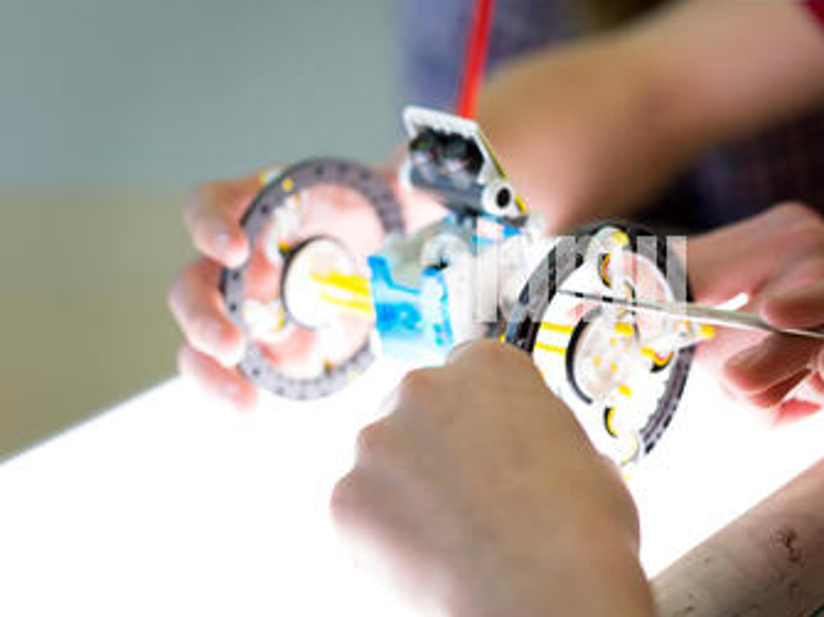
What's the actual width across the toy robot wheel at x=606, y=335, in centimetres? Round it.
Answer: approximately 7 cm
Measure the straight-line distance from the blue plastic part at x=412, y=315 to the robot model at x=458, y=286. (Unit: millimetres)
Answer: approximately 21 mm
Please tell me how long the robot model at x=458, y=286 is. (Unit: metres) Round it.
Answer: approximately 0.14 m
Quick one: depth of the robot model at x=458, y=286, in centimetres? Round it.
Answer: approximately 56 cm
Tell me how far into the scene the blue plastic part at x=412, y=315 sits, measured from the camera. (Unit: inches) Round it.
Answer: approximately 22 in
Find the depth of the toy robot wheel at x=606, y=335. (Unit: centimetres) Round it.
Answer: approximately 56 cm
